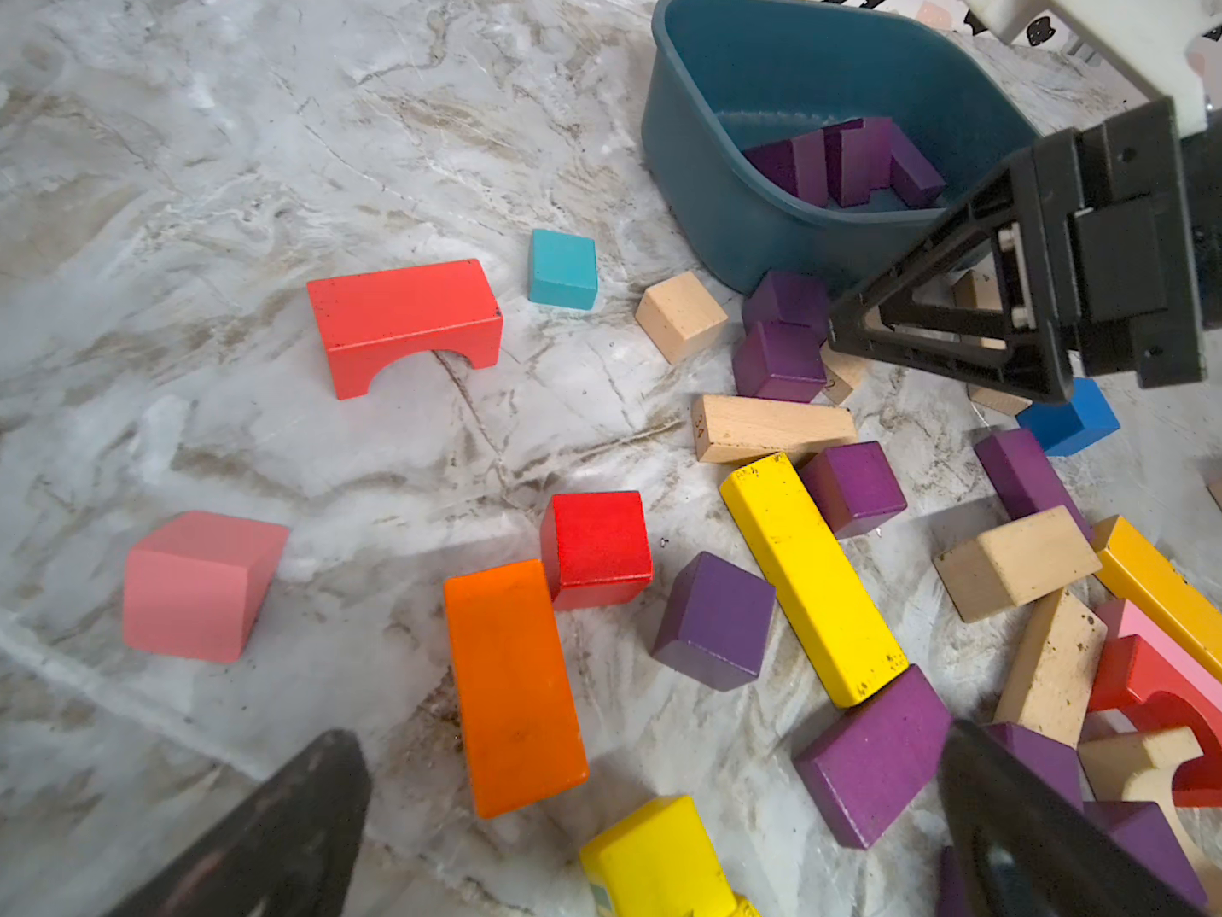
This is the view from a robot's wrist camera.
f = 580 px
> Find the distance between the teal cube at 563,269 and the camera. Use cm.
Depth: 24.5 cm.
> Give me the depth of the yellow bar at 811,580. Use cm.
The depth is 21.3 cm.
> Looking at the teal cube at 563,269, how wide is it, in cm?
Somewhere near 2.8 cm.
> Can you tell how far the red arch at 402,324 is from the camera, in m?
0.193 m from the camera.
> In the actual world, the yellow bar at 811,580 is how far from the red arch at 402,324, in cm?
I get 16.8 cm.
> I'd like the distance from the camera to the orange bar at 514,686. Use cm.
It's 15.6 cm away.
